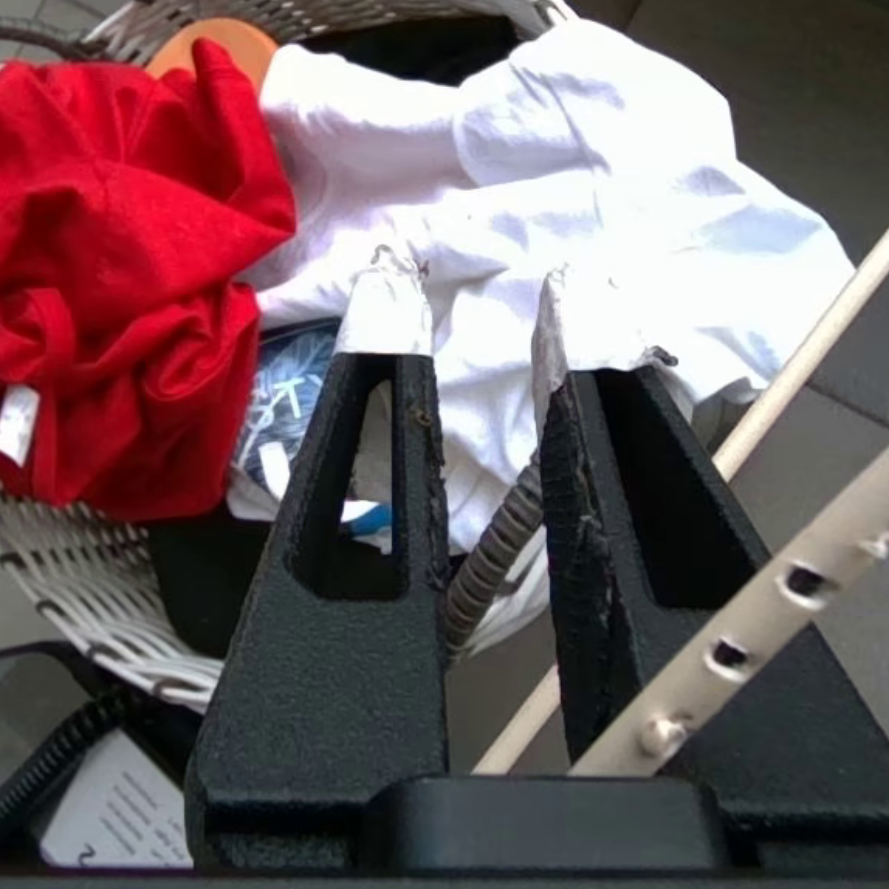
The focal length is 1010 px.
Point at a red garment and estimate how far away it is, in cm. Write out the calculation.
Location: (31, 248)
Endpoints: (30, 65), (75, 501)
Span in the image = sqrt((75 - 30)^2 + (501 - 65)^2) = 438 px
Real span ≈ 17.8 cm
Depth = focal length * real span / span in the image = 1010 * 17.8 / 438 = 41.0 cm
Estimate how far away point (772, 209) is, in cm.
33.0
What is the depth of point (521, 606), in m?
0.345
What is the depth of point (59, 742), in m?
0.538
